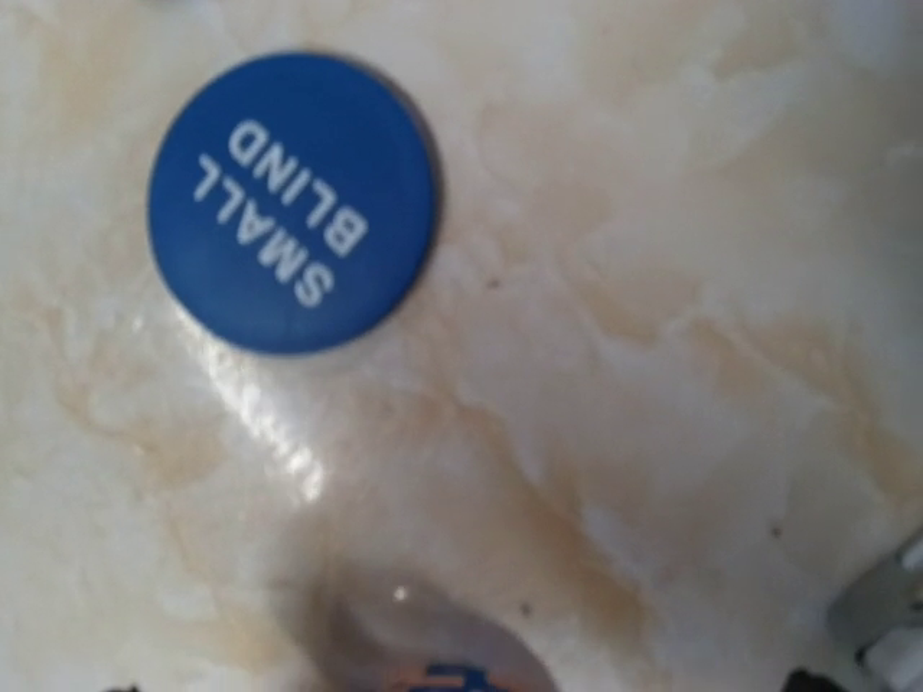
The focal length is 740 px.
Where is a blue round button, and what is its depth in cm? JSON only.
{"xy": [293, 212], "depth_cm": 11.3}
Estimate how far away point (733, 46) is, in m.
0.10
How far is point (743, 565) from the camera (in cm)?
11.1
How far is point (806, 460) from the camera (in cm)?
10.8
